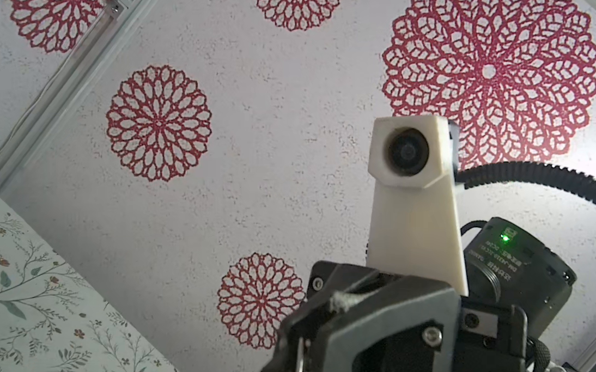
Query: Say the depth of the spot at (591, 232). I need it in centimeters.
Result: 66.3
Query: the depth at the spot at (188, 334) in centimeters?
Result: 70.2
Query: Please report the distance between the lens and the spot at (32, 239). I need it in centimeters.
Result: 62.6
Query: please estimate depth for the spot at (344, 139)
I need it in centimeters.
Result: 68.5
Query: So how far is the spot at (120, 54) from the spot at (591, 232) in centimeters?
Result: 93.0
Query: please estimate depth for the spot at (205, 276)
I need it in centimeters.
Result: 70.2
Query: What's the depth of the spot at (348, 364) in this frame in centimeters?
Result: 11.0
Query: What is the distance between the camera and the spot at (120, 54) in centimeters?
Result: 71.1
